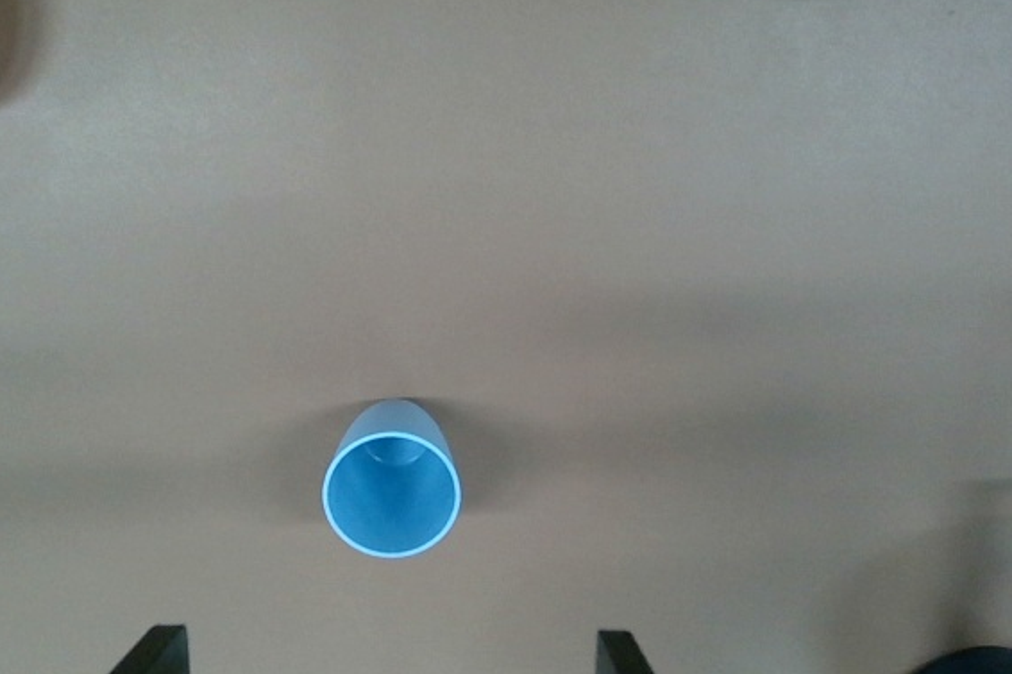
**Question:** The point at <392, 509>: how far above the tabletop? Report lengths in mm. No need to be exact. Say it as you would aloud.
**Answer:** fifty-five millimetres

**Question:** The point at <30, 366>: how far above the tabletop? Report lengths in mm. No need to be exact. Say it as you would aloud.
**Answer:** zero millimetres

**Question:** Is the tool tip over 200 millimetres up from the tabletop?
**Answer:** yes

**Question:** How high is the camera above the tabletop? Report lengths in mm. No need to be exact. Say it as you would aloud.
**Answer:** four hundred sixty-nine millimetres

